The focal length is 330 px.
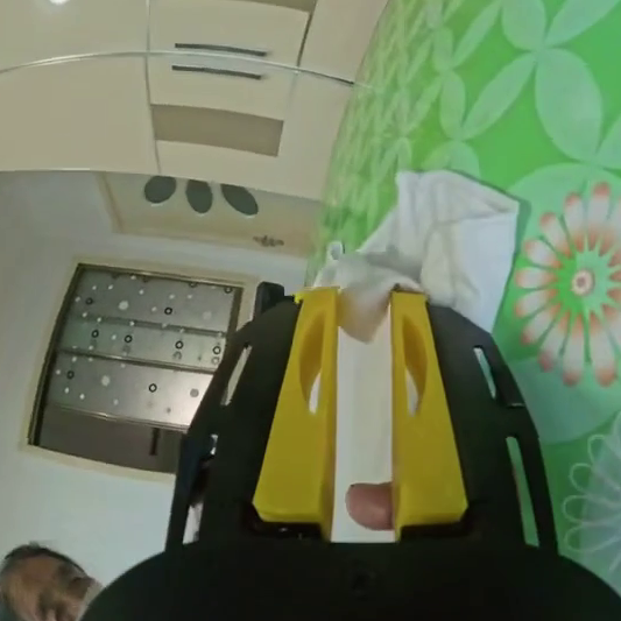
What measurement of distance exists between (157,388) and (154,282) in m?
0.860

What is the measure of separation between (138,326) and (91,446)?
0.943 meters

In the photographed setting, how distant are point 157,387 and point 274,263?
1334mm

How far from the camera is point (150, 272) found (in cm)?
254.8

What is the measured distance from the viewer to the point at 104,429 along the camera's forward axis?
1988 mm

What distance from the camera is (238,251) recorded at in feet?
8.968

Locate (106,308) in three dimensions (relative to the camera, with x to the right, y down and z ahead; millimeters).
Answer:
(-1637, -43, 2381)

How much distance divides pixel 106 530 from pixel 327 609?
2.442 m

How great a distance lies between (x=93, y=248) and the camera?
99.13 inches

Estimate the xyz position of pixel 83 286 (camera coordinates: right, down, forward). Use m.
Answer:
(-1.903, -0.230, 2.410)

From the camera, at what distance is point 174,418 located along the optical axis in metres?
2.141

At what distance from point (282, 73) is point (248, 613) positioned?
3.821 ft

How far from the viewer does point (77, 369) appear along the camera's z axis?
213.1 cm

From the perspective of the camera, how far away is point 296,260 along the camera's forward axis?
2779 mm

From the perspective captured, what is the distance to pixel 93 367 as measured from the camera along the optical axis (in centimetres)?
217.0

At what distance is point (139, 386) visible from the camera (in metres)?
2.189

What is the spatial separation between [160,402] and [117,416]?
1.111ft

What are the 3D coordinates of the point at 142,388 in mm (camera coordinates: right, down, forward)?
(-1229, 534, 2187)
